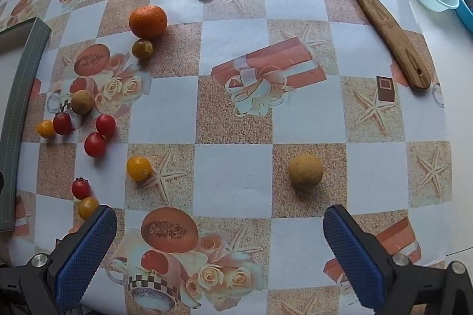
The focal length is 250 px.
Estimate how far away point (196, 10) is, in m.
0.238
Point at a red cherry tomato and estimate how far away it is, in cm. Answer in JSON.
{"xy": [95, 143], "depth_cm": 20.9}
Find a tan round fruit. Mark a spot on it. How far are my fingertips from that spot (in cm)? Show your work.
Where the fingertips would meet: at (220, 205), depth ≈ 12.9 cm
Tan round fruit: at (305, 170), depth ≈ 17.3 cm
Ahead = object depth - fingertip depth = 17.3 - 12.9 = 4.4 cm
Right of the fingertips ≈ 6.3 cm
Down from the fingertips ≈ -1.2 cm
Total distance = sqrt(ahead^2 + right^2 + down^2) = sqrt(4.4^2 + 6.3^2 + (-1.2)^2) = 7.8 cm
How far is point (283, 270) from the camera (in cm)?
17.9
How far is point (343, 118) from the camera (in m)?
0.198
